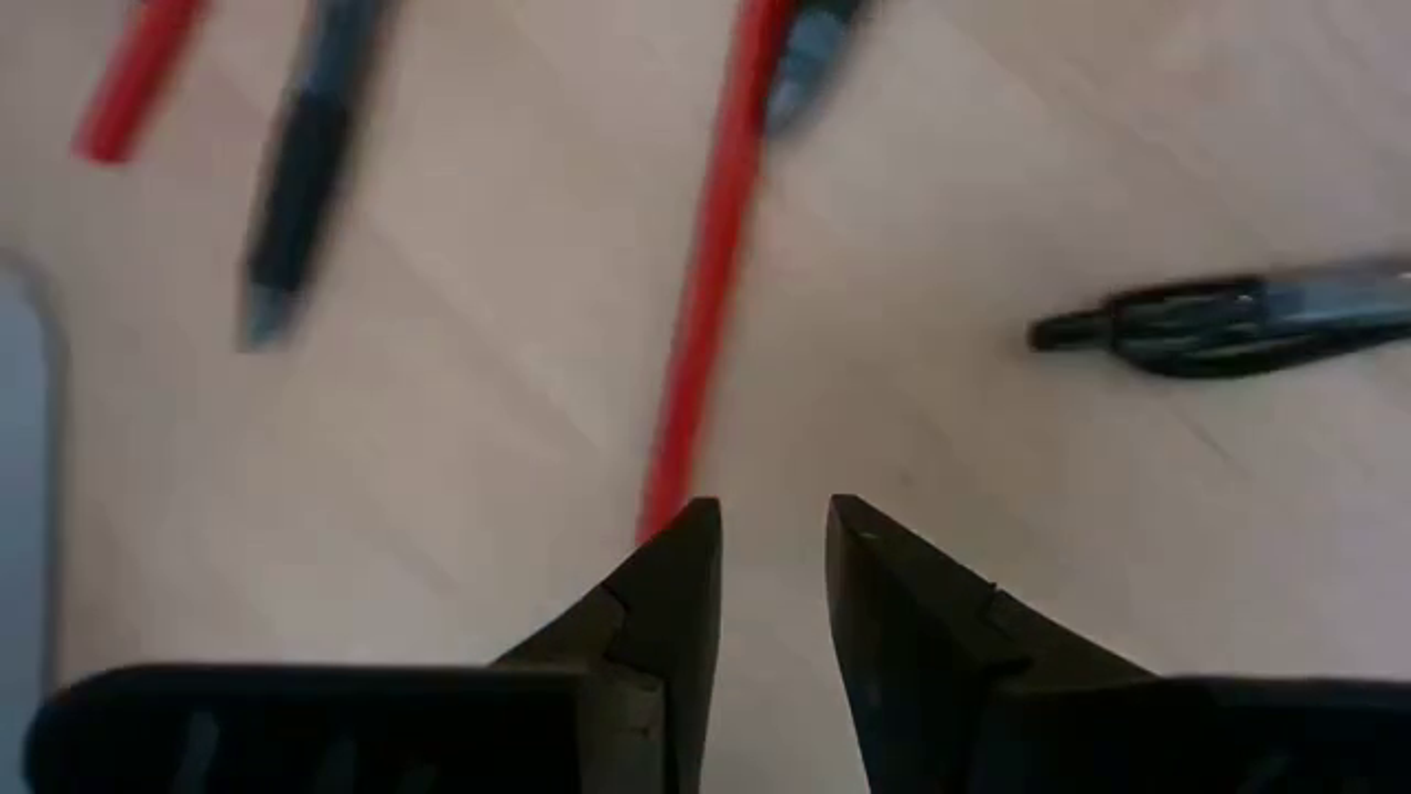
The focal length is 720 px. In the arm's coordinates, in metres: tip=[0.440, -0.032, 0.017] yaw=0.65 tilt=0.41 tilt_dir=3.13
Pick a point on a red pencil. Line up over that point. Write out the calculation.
Red pencil: pixel (706, 287)
Spot straight below the gripper: (806, 497)
Offset right in the picture ~ -0.017 m
Offset up in the picture ~ 0.038 m
Picture right, in the arm's axes = (cos(yaw), sin(yaw)) = (cos(0.65), sin(0.65)) = (0.796, 0.605)
Picture up, in the arm's axes = (-sin(yaw), cos(yaw)) = (-0.605, 0.796)
Move = offset right * picture right + offset up * picture up = -0.017 * (0.796, 0.605) + 0.038 * (-0.605, 0.796) = (-0.037, 0.020) m
Target = tip + move = (0.440, -0.032) + (-0.037, 0.020) = (0.403, -0.012) m
Distance to move = sqrt((-0.037)**2 + 0.020**2) = 0.042 m
Already lined up (within 0.02 m)? 0.042 >= 0.02, so no
